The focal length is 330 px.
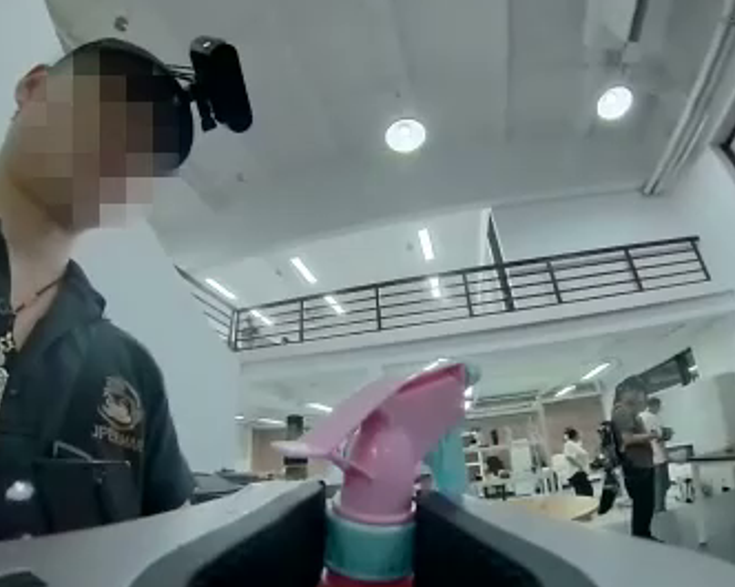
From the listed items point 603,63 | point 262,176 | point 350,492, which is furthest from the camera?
point 262,176

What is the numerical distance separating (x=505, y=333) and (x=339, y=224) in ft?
8.14

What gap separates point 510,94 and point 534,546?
14.000ft

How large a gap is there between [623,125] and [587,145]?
0.53 metres

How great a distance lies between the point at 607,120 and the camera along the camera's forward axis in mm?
3373

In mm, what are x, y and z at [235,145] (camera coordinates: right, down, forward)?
(-1628, -1856, 3870)

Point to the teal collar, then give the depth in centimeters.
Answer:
(370, 541), 8.5 centimeters

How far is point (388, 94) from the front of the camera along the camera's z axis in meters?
3.41

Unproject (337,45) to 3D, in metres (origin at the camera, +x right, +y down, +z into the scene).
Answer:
(-0.307, -2.495, 2.971)

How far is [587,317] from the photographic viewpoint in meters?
3.26

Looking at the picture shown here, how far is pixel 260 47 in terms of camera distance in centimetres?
294.5

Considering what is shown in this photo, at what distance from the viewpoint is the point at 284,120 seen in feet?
11.97

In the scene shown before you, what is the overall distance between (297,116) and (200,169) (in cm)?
153.8

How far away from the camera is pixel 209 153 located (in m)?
3.93

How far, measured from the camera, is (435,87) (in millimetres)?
3325

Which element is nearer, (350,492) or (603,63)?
(350,492)

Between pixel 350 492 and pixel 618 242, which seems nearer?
pixel 350 492

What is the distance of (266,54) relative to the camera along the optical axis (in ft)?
9.87
